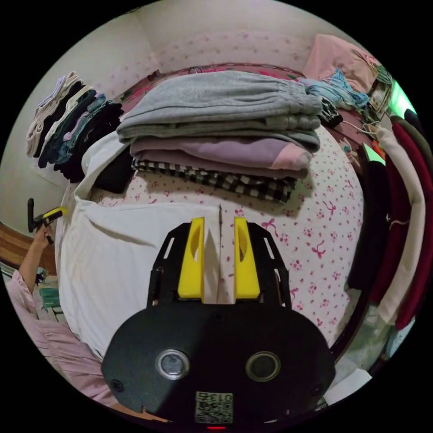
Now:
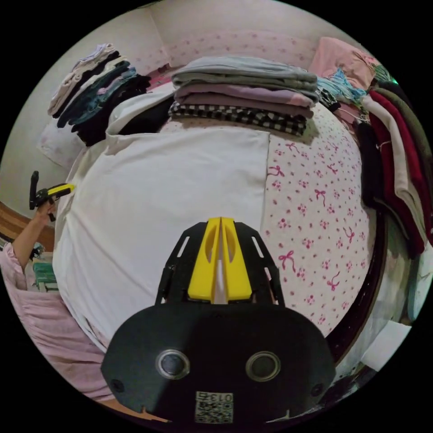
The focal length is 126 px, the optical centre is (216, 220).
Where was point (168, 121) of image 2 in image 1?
[134, 176]
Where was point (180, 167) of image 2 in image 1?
[143, 255]
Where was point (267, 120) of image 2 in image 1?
[241, 184]
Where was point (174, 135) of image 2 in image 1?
[138, 203]
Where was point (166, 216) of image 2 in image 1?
[139, 304]
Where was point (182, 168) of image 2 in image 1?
[145, 258]
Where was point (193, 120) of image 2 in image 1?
[158, 179]
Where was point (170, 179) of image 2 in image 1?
[137, 268]
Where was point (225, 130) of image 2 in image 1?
[188, 203]
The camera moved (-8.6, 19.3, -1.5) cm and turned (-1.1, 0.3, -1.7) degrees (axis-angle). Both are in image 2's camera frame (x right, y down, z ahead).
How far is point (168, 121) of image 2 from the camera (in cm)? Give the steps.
Same point in image 1: (134, 176)
Lens distortion: too large to triangulate
Depth by eye ≈ 34.8 cm
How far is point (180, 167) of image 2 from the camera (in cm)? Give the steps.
Same point in image 1: (143, 255)
Lens distortion: too large to triangulate
Depth by eye ≈ 27.2 cm
